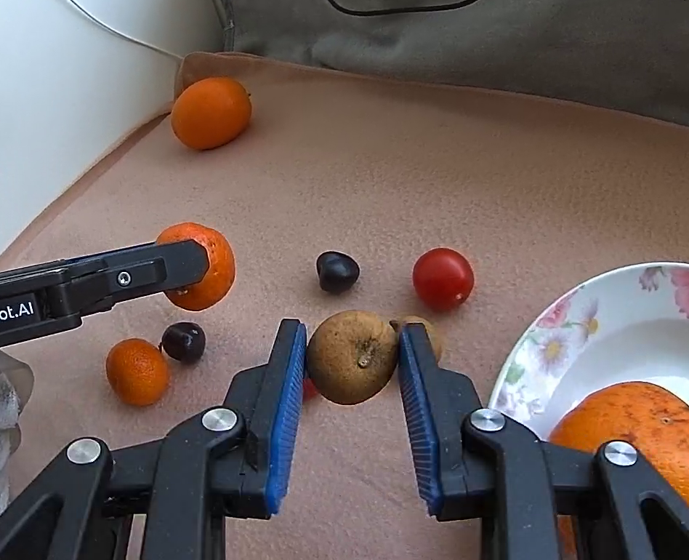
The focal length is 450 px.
**Question:** closer one? the small mandarin at 137,372 / the pink blanket at 490,170
Format: JSON
**Answer:** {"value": "small mandarin"}

**Question:** closer one? the brown round fruit at 353,357 / the point at 129,463
Format: JSON
**Answer:** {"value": "point at 129,463"}

**Question:** closer one? the point at 461,369 / the point at 205,424
Format: JSON
**Answer:** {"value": "point at 205,424"}

**Question:** closer one? the point at 531,414 / the point at 164,479
Format: JSON
**Answer:** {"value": "point at 164,479"}

**Question:** closer one? the point at 611,540 / the point at 118,120
Format: JSON
**Answer:** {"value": "point at 611,540"}

**Question:** How far would I have to move to get from the small mandarin at 137,372 to the brown round fruit at 353,357 in a straight line in inches? Format: JSON
**Answer:** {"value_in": 6.1}

**Question:** I'd like to know the distance between the point at 205,424 and the pink blanket at 490,170. [inches] Format: JSON
**Answer:** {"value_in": 10.6}

